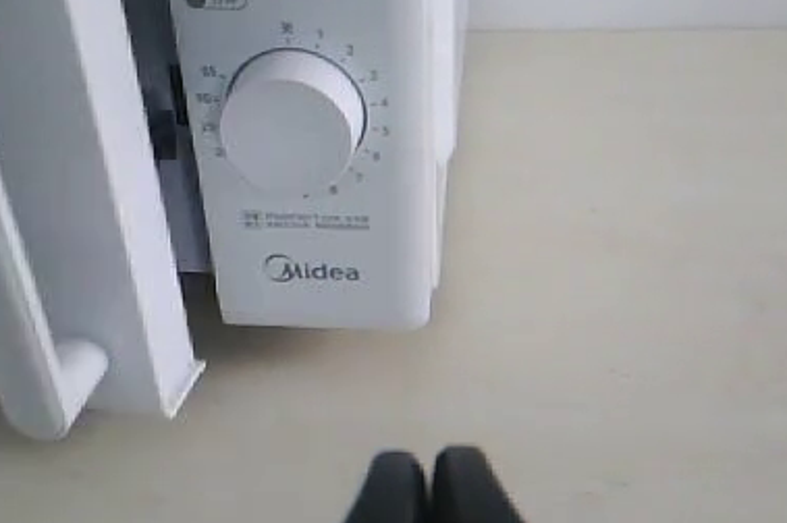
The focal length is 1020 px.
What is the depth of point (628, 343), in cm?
40.7
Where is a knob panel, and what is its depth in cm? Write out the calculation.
Position in the image: (293, 127)
Edge pixels: (227, 91), (353, 155)
Apparent span = sqrt((353 - 227)**2 + (155 - 91)**2) = 141 px
Actual span ~ 4.4 cm
Depth = focal length * actual span / apparent span = 1020 * 4.4 / 141 = 31.8 cm
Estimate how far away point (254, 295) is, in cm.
38.1
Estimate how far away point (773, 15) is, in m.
0.65
